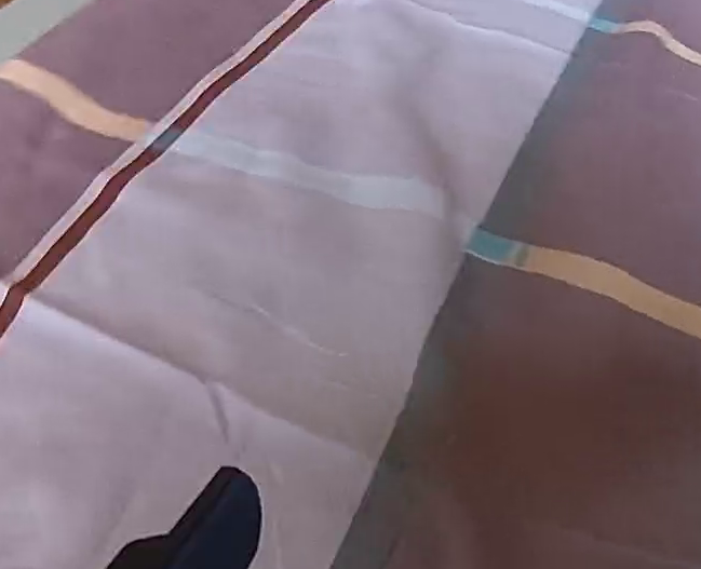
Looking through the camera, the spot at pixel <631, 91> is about 315 millimeters away.
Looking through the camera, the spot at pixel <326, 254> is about 245 millimeters away.
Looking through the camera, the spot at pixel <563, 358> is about 215 millimeters away.
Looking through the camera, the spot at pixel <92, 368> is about 216 millimeters away.
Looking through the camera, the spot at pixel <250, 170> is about 274 millimeters away.
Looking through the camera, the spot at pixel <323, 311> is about 229 millimeters away.
